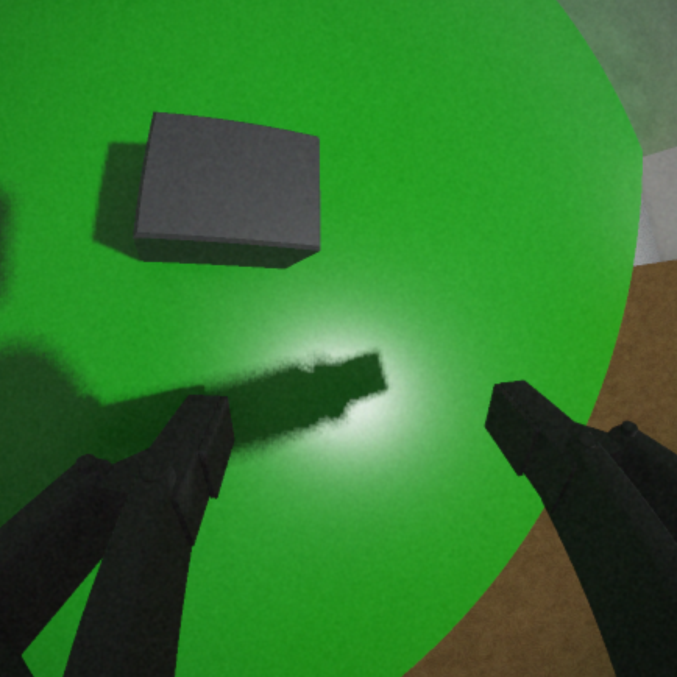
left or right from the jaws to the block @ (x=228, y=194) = Left
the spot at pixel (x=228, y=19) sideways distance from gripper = Left by 4.7 cm
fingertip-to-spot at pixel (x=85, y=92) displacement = Left by 8.7 cm, up by 9.5 cm, forward by 2.1 cm
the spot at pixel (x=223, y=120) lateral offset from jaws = Left by 3.5 cm
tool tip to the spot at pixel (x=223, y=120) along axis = 0.6 cm
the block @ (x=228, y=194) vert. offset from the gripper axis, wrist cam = Up by 5.5 cm
